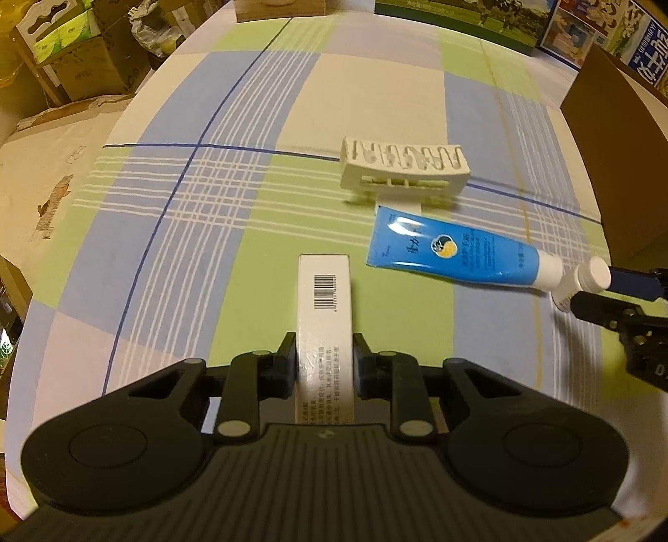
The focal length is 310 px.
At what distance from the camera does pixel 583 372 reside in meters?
0.166

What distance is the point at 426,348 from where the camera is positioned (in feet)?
0.587

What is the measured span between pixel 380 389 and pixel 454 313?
10.9 centimetres

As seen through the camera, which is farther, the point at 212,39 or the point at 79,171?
the point at 79,171

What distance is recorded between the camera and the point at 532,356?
0.571ft

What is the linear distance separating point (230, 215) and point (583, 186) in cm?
34.3

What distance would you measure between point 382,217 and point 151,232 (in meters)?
0.173

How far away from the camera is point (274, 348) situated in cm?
17.9

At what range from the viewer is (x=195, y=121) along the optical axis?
10.21 inches

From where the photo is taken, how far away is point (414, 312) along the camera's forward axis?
18.9 centimetres

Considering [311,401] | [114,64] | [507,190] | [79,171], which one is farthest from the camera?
[114,64]

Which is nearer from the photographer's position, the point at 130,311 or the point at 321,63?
the point at 130,311

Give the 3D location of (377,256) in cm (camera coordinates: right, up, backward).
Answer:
(3.3, 0.6, -20.2)

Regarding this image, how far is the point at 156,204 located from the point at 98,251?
64 millimetres

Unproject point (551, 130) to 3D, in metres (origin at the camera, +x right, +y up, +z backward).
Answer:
(0.262, 0.157, -0.268)

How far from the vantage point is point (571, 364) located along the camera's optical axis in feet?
0.555

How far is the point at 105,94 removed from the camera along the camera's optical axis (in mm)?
733

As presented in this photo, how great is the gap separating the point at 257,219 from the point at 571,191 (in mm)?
296

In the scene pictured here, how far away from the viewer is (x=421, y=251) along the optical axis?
0.200 metres

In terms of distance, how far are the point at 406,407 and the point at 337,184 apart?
0.185 metres

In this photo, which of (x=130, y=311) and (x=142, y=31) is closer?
(x=130, y=311)

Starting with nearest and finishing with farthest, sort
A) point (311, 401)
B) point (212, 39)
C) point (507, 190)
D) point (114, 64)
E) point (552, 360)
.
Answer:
point (311, 401), point (552, 360), point (507, 190), point (212, 39), point (114, 64)

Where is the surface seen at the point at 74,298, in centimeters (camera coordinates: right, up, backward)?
(-20.0, -2.6, -18.6)
